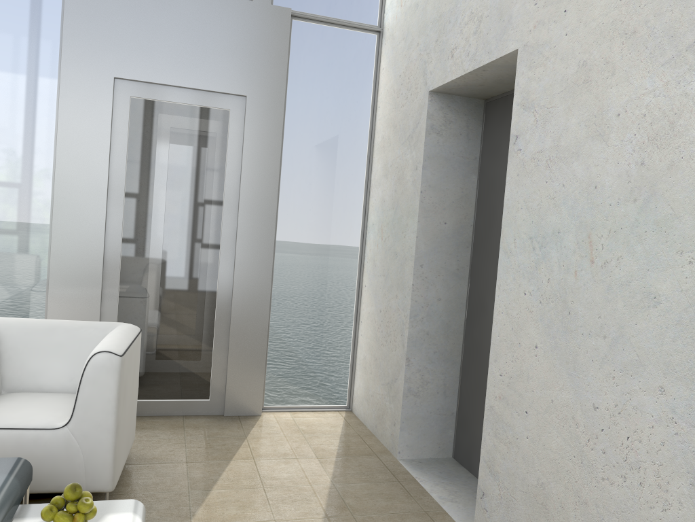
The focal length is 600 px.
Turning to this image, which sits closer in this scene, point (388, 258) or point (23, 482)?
point (23, 482)

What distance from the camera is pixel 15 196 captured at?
3.65 m

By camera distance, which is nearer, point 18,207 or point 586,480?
point 586,480

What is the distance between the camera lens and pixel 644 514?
5.62ft

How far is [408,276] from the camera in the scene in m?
3.47

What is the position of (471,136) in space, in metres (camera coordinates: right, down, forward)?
(0.71, -0.72, 3.46)

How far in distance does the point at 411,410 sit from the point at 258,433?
38.2 inches

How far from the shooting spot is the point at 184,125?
150 inches

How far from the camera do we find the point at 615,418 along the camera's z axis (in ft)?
6.05

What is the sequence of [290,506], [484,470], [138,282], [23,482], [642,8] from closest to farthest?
1. [642,8]
2. [23,482]
3. [484,470]
4. [290,506]
5. [138,282]

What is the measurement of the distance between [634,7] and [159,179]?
9.33ft

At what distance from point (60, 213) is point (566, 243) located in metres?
2.92

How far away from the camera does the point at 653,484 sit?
1691mm

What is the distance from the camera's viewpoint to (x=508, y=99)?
3215 millimetres

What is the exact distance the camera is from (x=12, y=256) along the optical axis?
367 centimetres

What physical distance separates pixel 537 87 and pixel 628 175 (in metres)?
0.66

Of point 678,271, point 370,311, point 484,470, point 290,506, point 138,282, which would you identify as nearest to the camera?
point 678,271

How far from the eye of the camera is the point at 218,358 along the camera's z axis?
156 inches

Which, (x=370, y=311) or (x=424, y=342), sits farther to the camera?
(x=370, y=311)

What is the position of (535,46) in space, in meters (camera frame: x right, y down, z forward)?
(0.75, -0.85, 2.38)

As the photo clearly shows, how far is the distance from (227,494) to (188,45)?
8.68 ft

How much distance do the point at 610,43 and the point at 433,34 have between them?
1.54m

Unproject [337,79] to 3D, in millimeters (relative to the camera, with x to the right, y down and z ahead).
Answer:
(-68, -1250, 4160)
